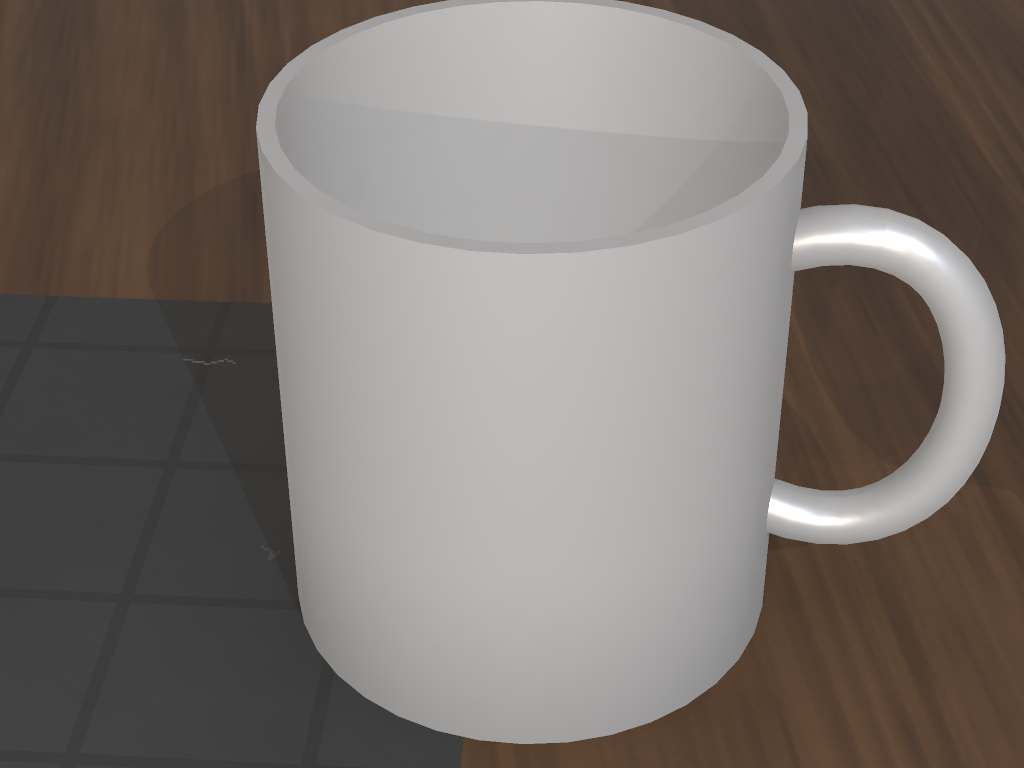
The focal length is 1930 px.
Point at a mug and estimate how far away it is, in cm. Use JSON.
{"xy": [563, 390], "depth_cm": 29.2}
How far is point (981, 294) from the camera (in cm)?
31.3
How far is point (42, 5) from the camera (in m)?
0.584
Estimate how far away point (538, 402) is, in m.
0.293
